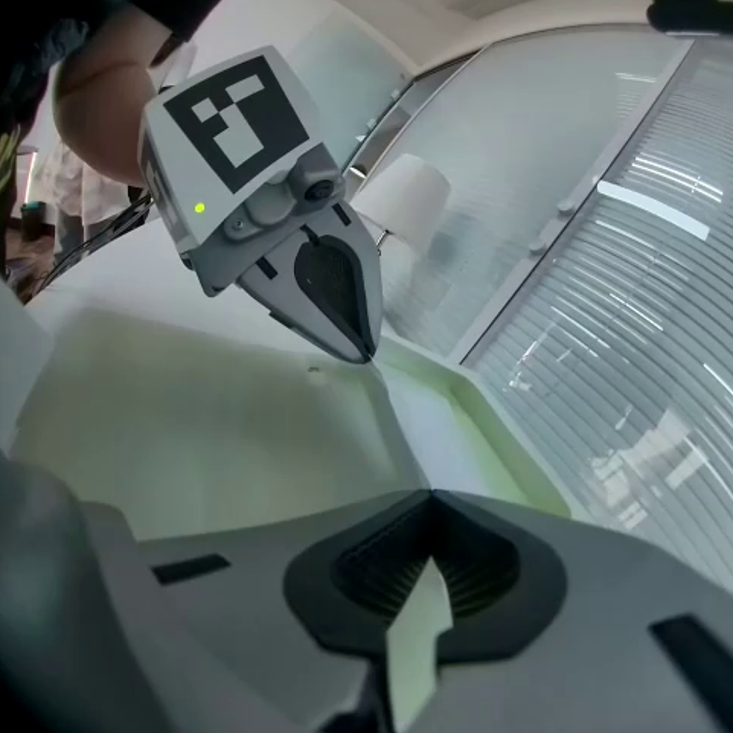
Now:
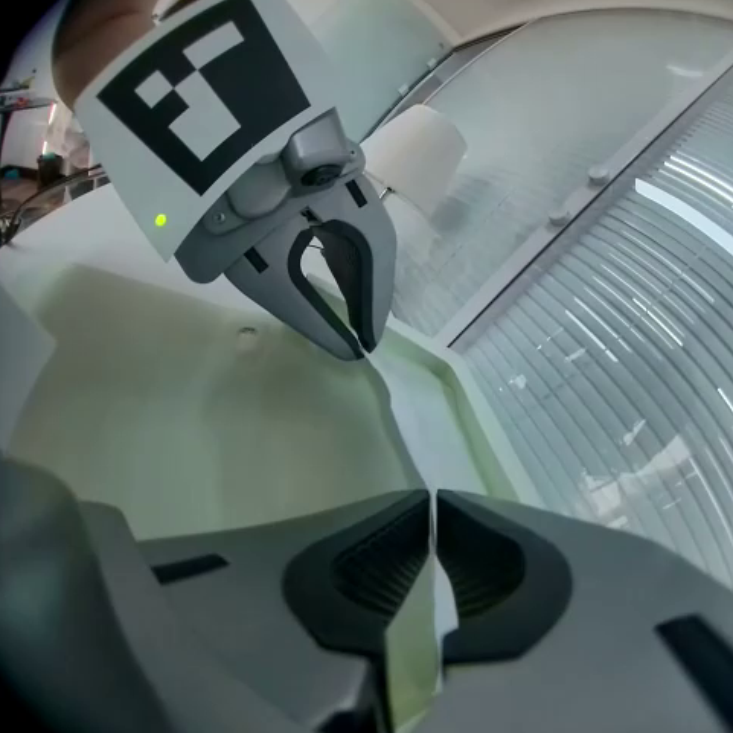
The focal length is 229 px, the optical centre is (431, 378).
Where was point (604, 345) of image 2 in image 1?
[586, 345]
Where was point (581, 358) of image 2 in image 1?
[569, 358]
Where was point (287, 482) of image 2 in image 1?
[378, 482]
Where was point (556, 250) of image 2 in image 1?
[539, 273]
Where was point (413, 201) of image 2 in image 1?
[410, 242]
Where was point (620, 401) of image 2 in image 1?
[607, 388]
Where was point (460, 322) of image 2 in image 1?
[467, 343]
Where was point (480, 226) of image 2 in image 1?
[470, 257]
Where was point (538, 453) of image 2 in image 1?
[549, 441]
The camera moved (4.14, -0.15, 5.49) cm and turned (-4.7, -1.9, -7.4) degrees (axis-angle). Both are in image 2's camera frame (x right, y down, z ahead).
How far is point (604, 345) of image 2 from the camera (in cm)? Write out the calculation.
Same point in image 1: (586, 345)
Lens distortion: too large to triangulate
Estimated depth ~ 21.9 cm
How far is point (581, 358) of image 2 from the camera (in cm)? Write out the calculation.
Same point in image 1: (569, 358)
Lens distortion: too large to triangulate
Estimated depth ~ 23.4 cm
